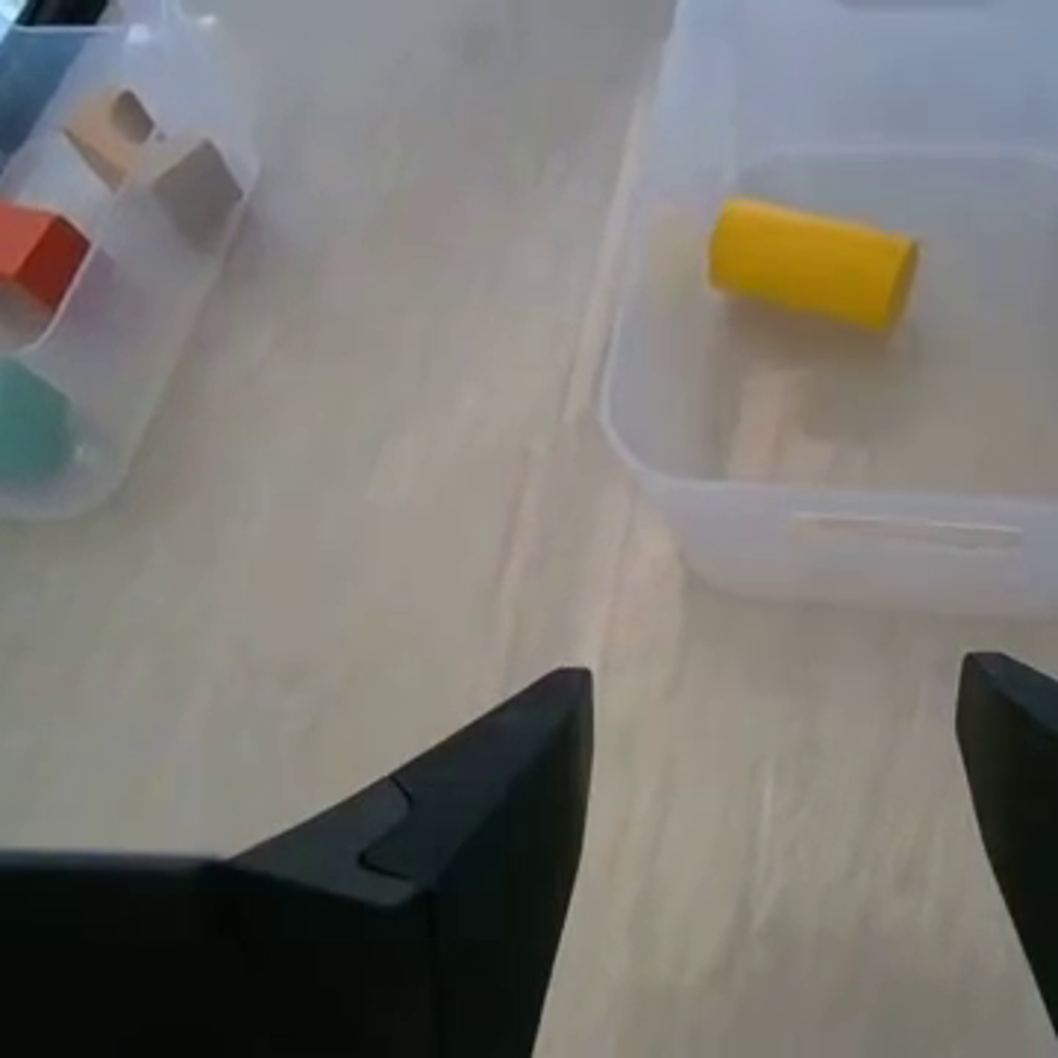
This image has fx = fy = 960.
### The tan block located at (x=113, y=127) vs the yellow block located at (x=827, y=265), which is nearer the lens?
the yellow block

